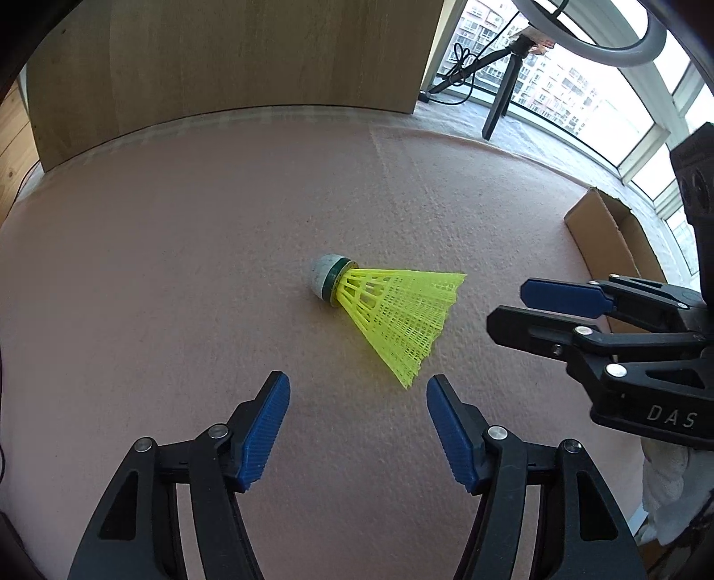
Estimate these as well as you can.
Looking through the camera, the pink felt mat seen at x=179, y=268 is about 14.8 cm away.
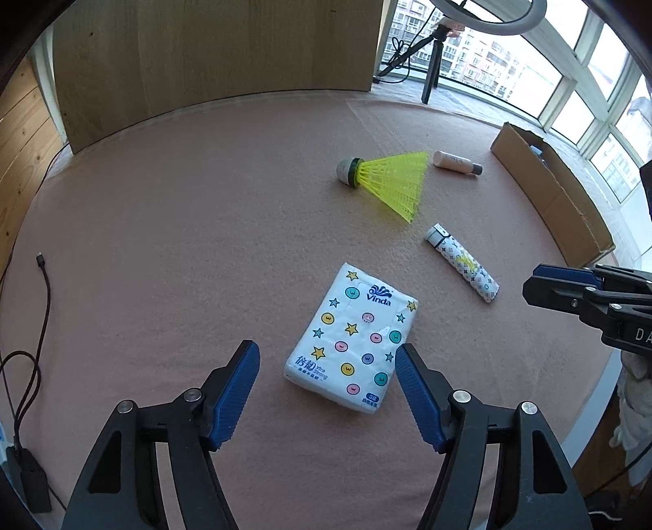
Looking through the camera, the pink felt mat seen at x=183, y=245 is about 17.2 cm away.
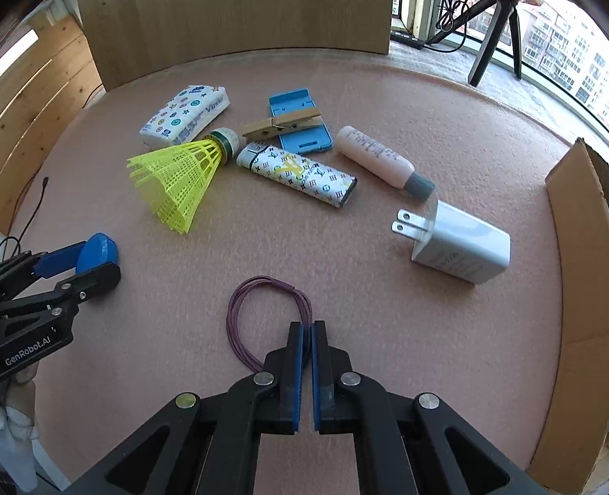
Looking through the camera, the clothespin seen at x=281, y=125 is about 16.6 cm away.
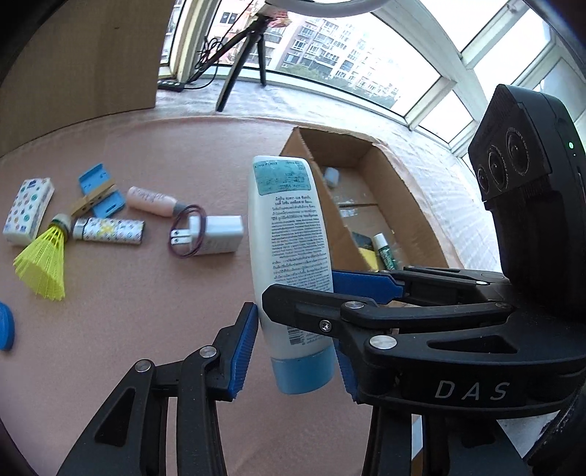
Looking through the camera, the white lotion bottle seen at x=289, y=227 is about 11.9 cm away.
